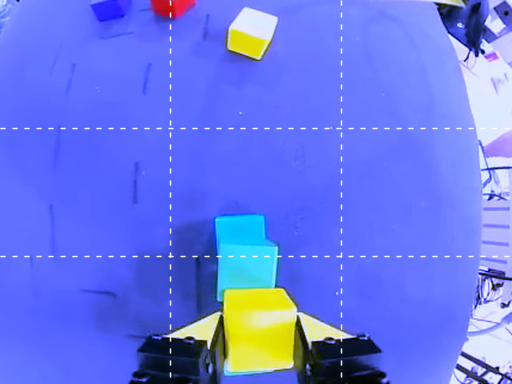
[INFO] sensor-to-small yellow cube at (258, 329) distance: 0.094 meters
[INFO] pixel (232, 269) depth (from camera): 0.121 meters
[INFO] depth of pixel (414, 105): 0.216 meters
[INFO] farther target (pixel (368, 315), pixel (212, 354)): pixel (368, 315)
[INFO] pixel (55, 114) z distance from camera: 0.168 meters
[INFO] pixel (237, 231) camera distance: 0.151 meters
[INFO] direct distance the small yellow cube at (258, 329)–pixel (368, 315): 0.146 meters
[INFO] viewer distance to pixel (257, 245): 0.126 meters
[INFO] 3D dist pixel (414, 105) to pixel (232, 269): 0.242 meters
